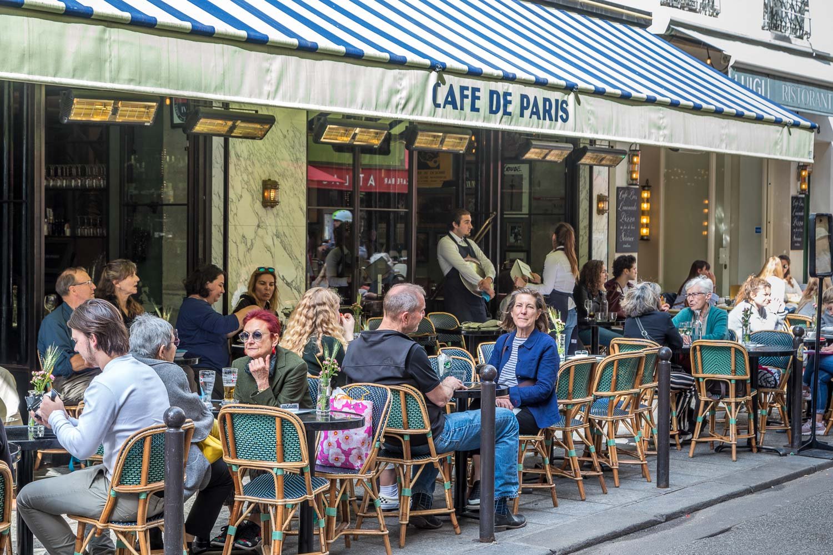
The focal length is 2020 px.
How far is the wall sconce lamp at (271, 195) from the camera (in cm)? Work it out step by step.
Edges: (271, 179), (270, 208)
True span ≈ 28.8 cm
Span in the image = √((271 − 270)² + (208 − 179)²) = 29 px
Depth = focal length × true span ÷ span in the image = 2020 × 28.8 ÷ 29 = 2006.1 cm
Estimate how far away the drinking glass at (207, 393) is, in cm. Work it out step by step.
Edges: (208, 369), (208, 410)
True span ≈ 21.4 cm
Span in the image = 410 − 369 = 41 px
Depth = focal length × true span ÷ span in the image = 2020 × 21.4 ÷ 41 = 1054.3 cm
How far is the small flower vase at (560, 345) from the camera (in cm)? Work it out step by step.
Edges: (560, 333), (561, 362)
True span ≈ 21.6 cm
Span in the image = √((561 − 560)² + (362 − 333)²) = 29 px
Depth = focal length × true span ÷ span in the image = 2020 × 21.6 ÷ 29 = 1504.6 cm
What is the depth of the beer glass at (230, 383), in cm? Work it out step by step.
Edges: (230, 367), (228, 403)
True span ≈ 18.4 cm
Span in the image = √((230 − 228)² + (403 − 367)²) = 36 px
Depth = focal length × true span ÷ span in the image = 2020 × 18.4 ÷ 36 = 1032.4 cm
